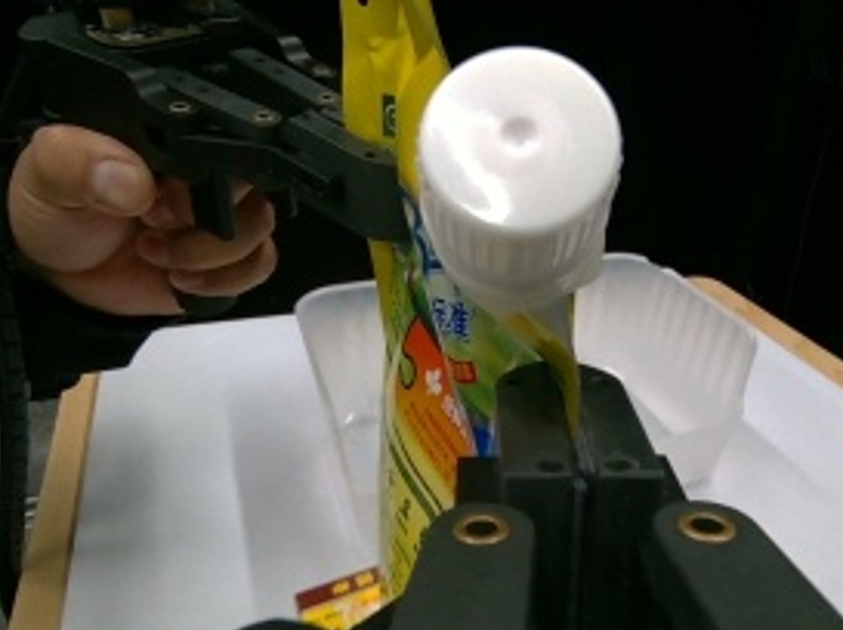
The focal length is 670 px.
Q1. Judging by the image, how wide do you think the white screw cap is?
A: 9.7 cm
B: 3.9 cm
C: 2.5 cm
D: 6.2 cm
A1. C

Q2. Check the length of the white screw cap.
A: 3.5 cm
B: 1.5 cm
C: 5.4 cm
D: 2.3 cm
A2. A

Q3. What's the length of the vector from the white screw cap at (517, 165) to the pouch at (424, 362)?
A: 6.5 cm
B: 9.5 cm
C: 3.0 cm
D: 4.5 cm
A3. B

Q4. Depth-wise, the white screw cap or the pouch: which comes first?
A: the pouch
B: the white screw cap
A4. B

